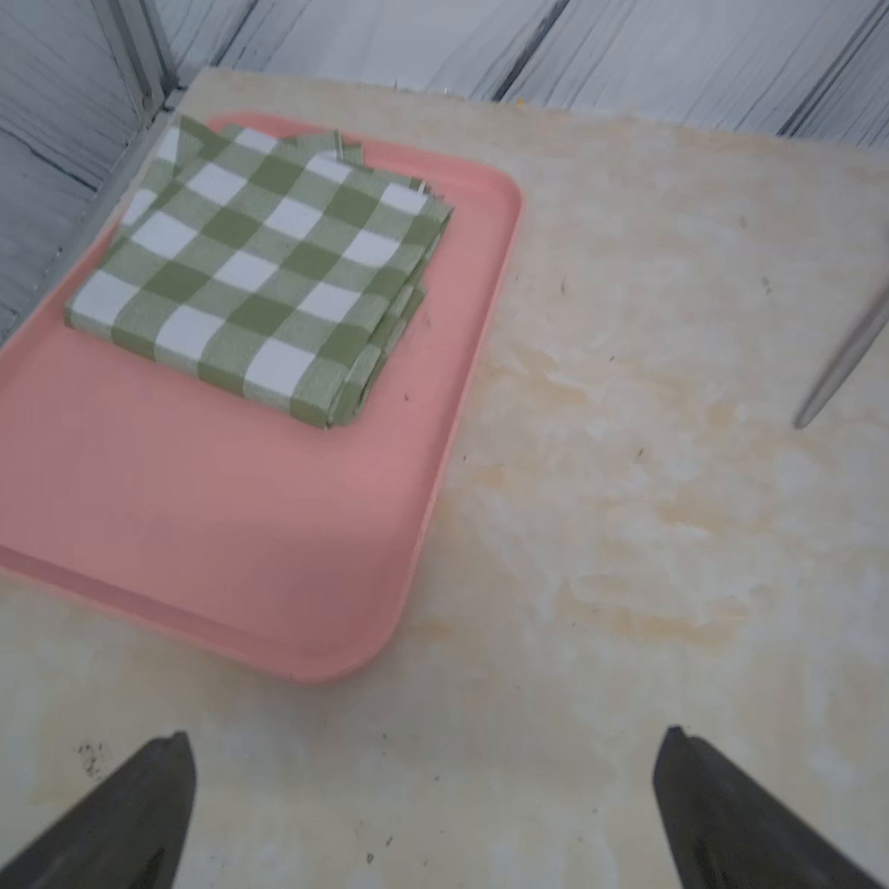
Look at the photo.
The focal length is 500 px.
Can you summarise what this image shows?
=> A folded green and white checked cloth lies on a pink tray on a mottled cream surface, with dark gripper tips at the bottom and part of a thin grey object at the right edge.
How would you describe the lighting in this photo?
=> The lighting is soft and rather dim, with no harsh shadows.
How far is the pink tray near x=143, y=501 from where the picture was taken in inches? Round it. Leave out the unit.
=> 8
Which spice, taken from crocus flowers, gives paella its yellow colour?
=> Saffron
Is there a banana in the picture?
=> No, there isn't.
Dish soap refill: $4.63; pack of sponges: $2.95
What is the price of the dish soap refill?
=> $4.63
